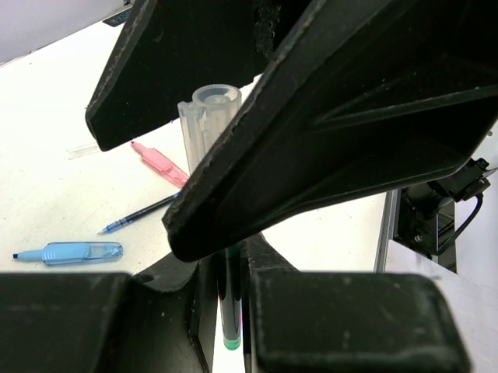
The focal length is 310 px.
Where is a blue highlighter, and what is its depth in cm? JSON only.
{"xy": [74, 252], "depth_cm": 35.5}
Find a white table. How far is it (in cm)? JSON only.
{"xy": [47, 194], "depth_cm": 40.3}
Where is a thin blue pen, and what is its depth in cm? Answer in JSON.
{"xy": [140, 214], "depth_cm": 41.4}
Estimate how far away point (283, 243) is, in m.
0.440
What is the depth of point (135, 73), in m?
0.085
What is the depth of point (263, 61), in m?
0.113
